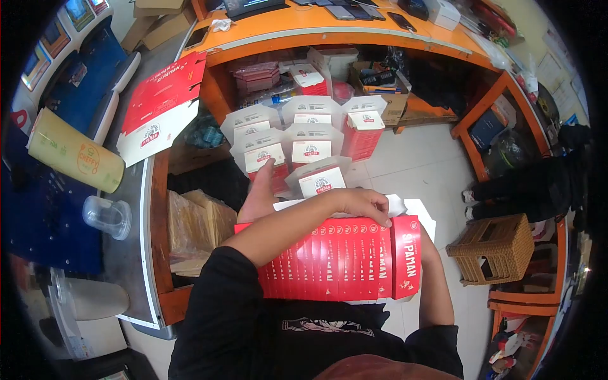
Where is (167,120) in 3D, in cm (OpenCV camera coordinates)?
(-31.3, -16.2, 36.6)

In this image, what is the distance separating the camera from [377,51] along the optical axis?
1147 mm

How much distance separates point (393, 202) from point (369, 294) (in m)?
0.25

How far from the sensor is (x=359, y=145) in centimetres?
98.5

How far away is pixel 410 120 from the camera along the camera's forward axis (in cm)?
113.6

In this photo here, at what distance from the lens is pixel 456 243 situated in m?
0.95

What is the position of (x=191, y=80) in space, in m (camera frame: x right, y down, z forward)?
(-0.286, -0.286, 0.404)

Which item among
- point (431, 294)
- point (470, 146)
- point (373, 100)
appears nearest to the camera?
point (431, 294)

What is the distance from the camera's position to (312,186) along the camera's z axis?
31.11 inches

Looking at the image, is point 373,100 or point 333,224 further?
point 373,100

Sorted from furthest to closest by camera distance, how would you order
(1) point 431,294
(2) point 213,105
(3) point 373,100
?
(3) point 373,100 > (2) point 213,105 > (1) point 431,294

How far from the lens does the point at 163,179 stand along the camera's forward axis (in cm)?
40.8

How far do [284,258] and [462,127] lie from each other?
5.271 ft

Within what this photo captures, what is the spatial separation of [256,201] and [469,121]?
1.63 metres

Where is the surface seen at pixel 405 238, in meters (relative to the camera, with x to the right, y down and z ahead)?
(0.211, 0.099, 0.342)

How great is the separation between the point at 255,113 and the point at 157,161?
22.50 inches

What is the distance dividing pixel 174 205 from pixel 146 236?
152 millimetres

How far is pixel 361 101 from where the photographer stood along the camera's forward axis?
2.782ft

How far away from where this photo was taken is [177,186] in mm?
1166

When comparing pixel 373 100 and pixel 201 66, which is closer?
pixel 201 66

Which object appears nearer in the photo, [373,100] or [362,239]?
[362,239]

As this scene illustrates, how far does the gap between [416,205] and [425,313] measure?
282 millimetres

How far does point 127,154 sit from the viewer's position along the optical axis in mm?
358
